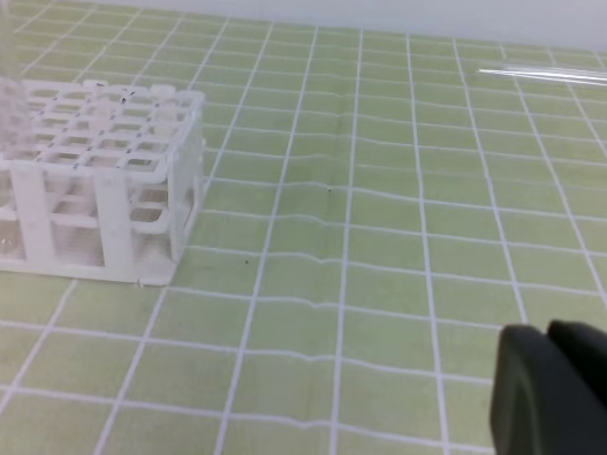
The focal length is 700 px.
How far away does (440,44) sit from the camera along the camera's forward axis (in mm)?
699

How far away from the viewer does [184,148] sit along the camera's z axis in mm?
366

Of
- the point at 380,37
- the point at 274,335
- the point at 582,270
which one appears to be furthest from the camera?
the point at 380,37

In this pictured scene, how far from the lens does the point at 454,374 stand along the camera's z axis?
0.316m

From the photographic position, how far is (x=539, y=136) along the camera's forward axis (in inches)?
21.12

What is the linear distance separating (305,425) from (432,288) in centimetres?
11.8

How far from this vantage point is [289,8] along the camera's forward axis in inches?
28.77

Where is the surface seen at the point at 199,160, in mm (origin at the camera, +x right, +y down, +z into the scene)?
(-61, -39, 407)

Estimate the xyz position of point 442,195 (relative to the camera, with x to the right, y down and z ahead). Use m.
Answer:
(0.089, -0.021, 0.450)

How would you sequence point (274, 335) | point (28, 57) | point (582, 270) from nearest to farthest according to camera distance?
point (274, 335) < point (582, 270) < point (28, 57)

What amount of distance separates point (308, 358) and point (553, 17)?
0.532 metres

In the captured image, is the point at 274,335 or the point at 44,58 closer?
the point at 274,335

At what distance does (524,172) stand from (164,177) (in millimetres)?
269

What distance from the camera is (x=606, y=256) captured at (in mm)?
408

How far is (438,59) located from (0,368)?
49.7 centimetres

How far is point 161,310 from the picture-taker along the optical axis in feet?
1.095

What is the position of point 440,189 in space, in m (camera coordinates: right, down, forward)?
(0.088, -0.025, 0.456)

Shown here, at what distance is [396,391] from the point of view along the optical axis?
30.4 centimetres

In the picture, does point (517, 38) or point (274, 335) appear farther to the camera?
point (517, 38)

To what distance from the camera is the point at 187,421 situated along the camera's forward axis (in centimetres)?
28.0

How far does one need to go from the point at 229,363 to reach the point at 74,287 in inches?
3.62

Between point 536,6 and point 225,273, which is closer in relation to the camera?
point 225,273

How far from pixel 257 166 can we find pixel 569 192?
20.5 centimetres
